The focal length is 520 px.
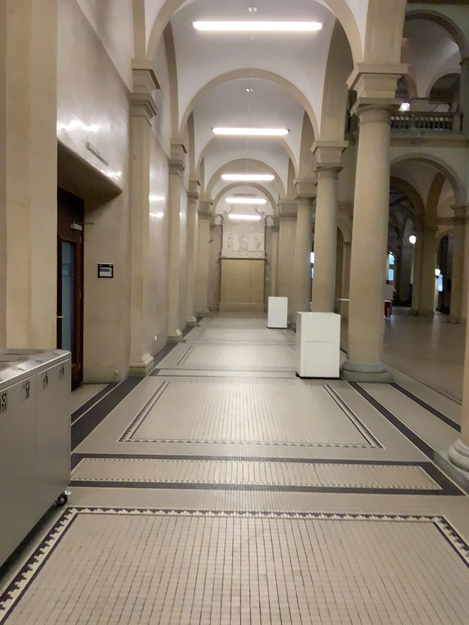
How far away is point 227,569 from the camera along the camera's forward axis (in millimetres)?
2688

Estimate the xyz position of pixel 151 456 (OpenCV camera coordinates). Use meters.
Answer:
(-0.71, 1.23, 4.38)

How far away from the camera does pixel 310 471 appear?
13.5ft

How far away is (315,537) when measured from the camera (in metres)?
3.04

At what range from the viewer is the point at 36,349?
3424 millimetres

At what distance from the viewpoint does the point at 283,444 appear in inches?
186

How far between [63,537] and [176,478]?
1.09 m

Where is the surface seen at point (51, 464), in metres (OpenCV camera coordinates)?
(-1.16, 0.97, 3.27)

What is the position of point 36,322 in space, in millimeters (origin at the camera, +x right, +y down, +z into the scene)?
(-1466, 86, 3832)

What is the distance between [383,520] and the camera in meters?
3.28

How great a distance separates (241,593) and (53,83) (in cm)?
373

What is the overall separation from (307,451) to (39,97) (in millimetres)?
3555

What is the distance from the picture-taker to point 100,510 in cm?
334

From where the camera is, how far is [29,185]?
146 inches

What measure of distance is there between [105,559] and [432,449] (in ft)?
9.92

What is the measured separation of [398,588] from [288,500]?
1098mm

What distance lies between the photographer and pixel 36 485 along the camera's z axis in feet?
9.52
